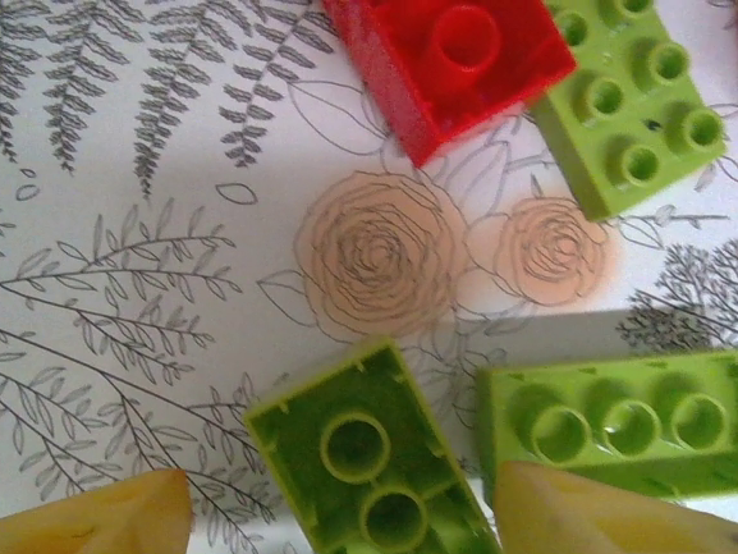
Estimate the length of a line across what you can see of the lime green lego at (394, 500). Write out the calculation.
Real size ≈ 3.1 cm
Opposite edges: (310, 544), (457, 468)
Size in pixels = √((457 − 310)² + (544 − 468)²) = 165 px
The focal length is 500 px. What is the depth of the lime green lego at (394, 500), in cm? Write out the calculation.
Depth = focal length × real size ÷ size in pixels = 500 × 3.1 ÷ 165 = 9.4 cm
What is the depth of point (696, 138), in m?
0.111
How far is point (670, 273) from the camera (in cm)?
12.1
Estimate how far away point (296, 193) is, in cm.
11.4
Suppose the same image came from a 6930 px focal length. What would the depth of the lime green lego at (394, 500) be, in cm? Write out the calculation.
Depth = focal length × real size ÷ size in pixels = 6930 × 3.1 ÷ 165 = 130.2 cm
